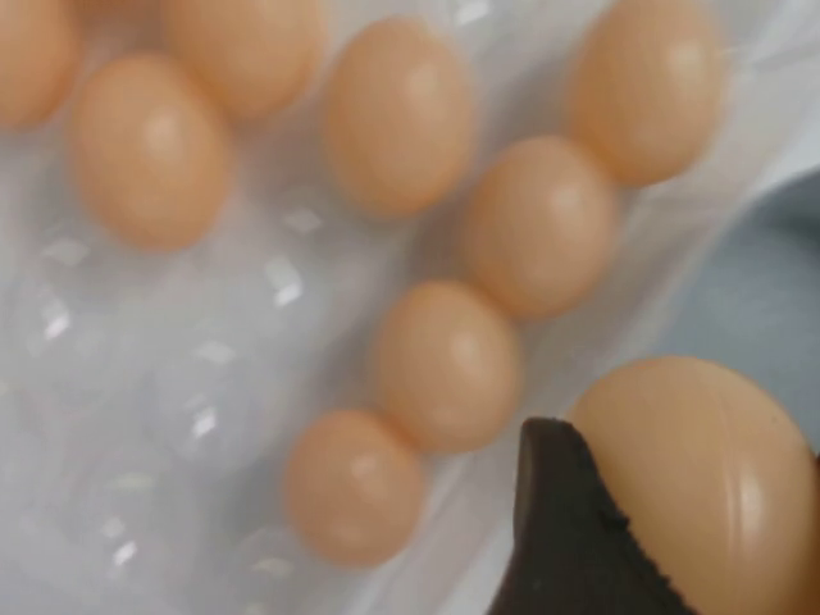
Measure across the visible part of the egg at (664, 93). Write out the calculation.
Physical size ≈ 4.3 cm
Edges: (569, 93), (725, 93)
Apparent size = 725 - 569 = 156 px
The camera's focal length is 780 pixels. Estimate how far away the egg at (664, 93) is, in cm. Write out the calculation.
Depth = focal length * physical size / apparent size = 780 * 4.3 / 156 = 21.5 cm
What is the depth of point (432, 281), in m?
0.265
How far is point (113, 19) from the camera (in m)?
0.244
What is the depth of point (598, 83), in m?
0.222
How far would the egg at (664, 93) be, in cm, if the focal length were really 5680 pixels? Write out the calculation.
Depth = focal length * physical size / apparent size = 5680 * 4.3 / 156 = 156.6 cm
